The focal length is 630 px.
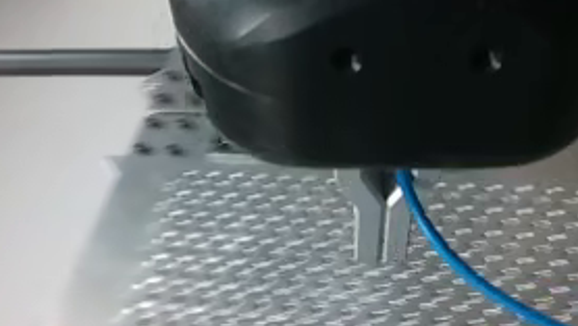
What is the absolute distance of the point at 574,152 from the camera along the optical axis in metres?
0.45

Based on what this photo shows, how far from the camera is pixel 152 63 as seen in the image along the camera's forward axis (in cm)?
67.8

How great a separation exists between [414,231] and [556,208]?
0.319 feet

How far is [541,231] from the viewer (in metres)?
0.41

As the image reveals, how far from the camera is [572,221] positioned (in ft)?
1.35

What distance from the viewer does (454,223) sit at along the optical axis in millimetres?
432

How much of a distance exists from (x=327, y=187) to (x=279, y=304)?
10.3 centimetres

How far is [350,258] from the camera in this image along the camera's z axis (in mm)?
432

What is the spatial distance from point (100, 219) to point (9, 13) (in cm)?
182.6

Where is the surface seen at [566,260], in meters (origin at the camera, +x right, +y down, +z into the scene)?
(0.179, 0.063, 0.395)

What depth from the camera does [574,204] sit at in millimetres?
420

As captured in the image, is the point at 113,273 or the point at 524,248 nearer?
the point at 524,248

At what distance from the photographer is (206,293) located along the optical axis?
44.1 centimetres

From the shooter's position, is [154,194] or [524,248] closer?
[524,248]

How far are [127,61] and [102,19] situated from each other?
1.37 m

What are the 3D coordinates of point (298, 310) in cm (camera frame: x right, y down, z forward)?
(0.6, 9.8, 41.5)

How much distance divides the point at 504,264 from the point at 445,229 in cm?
4.7

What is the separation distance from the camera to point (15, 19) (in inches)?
81.63

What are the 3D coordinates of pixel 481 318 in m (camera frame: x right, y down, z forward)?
(0.120, 0.097, 0.382)

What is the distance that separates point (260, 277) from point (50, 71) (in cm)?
40.6

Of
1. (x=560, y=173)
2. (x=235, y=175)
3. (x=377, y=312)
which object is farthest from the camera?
(x=235, y=175)

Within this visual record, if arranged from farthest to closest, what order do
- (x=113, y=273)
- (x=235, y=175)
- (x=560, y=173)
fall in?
(x=235, y=175)
(x=113, y=273)
(x=560, y=173)

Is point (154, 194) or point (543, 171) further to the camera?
point (154, 194)
